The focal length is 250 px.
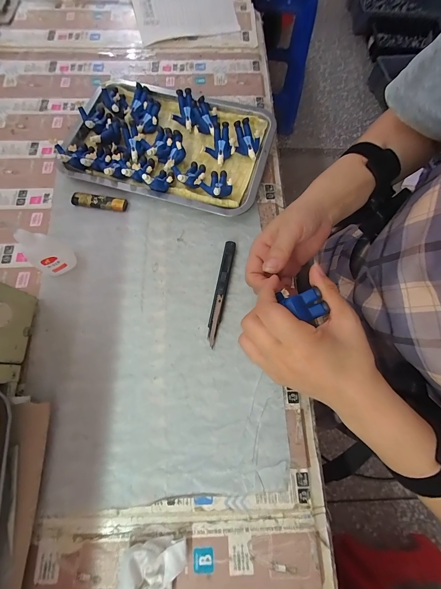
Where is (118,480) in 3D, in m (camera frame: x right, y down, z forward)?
(-0.110, 0.200, 0.269)

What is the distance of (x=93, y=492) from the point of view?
0.875 ft

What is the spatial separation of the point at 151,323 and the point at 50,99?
0.451 m

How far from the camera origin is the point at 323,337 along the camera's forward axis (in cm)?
18.5

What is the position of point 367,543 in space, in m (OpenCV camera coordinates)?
(0.468, 0.792, 0.799)

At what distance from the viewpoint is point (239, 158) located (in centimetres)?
40.2

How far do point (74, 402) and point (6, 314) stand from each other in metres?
0.123

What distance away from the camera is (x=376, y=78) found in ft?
4.813

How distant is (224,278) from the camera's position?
13.23 inches

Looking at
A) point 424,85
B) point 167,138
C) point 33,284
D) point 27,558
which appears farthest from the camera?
point 167,138

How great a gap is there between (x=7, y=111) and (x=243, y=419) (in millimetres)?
623

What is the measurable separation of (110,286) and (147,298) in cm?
5.5

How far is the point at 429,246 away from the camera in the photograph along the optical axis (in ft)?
0.620

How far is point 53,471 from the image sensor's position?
0.273 meters

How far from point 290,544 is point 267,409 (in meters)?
0.124

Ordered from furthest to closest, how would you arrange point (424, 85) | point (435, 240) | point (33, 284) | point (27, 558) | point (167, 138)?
point (167, 138) > point (33, 284) > point (27, 558) > point (424, 85) > point (435, 240)

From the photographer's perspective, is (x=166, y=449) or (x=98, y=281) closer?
(x=166, y=449)

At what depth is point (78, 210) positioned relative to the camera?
376mm

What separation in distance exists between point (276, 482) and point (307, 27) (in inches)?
61.01

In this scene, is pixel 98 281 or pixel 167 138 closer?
pixel 98 281

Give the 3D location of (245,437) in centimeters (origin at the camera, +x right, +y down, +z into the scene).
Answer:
(2.8, 16.1, 28.3)

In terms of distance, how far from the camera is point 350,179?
0.891 ft

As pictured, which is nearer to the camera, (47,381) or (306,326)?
(306,326)
